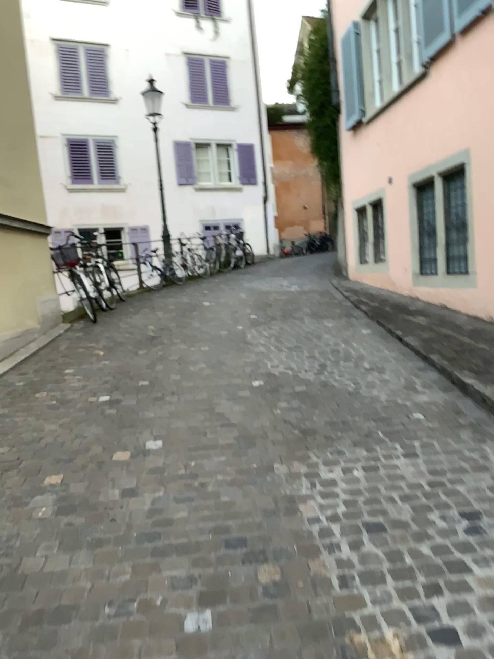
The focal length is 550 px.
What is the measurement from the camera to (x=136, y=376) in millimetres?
4590

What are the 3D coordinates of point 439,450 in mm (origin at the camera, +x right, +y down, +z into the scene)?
(1027, 678, 2920)

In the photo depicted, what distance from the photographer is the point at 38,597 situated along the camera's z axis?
199 centimetres

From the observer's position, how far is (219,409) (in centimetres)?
376

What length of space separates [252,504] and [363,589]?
71 cm

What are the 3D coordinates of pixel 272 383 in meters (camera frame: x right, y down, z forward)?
(0.21, 0.47, 4.23)

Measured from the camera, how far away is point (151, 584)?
202 centimetres

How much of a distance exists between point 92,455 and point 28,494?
0.45m

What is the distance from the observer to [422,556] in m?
2.08

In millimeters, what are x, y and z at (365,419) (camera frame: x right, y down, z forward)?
(740, 603, 3420)

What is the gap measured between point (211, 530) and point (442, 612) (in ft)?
3.13

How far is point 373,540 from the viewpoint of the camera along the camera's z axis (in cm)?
219

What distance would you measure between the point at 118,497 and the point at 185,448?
0.60 m

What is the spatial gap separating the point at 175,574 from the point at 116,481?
83 centimetres

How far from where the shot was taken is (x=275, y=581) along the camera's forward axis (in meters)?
2.00

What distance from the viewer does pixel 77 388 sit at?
432cm

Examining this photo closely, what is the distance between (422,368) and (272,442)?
179 cm

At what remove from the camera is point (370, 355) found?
4738 millimetres
